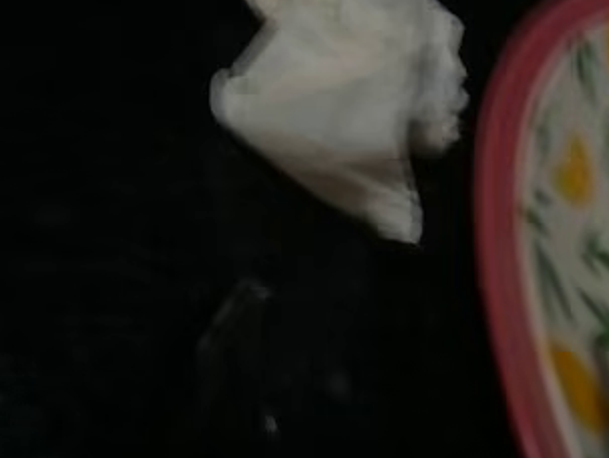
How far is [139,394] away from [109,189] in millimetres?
34

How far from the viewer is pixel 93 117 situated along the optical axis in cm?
14.0

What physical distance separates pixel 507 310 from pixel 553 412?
18mm

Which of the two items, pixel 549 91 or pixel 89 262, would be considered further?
pixel 549 91

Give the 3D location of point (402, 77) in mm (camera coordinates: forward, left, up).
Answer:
(146, -18, 27)

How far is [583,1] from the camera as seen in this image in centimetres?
18.6

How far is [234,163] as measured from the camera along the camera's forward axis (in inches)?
5.79

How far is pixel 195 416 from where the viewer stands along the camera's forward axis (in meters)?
0.103

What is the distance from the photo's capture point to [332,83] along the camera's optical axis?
5.81 inches

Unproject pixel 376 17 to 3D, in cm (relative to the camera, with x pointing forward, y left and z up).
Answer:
(15.3, -1.4, 4.0)

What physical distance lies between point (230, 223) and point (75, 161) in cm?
2.7

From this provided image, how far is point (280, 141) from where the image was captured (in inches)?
5.77

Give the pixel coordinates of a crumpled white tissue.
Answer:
(340,79)

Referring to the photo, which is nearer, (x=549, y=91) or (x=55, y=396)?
(x=55, y=396)

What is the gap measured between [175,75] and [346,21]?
3.4cm

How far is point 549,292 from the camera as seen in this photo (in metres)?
0.147

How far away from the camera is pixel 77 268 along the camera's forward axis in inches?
4.97
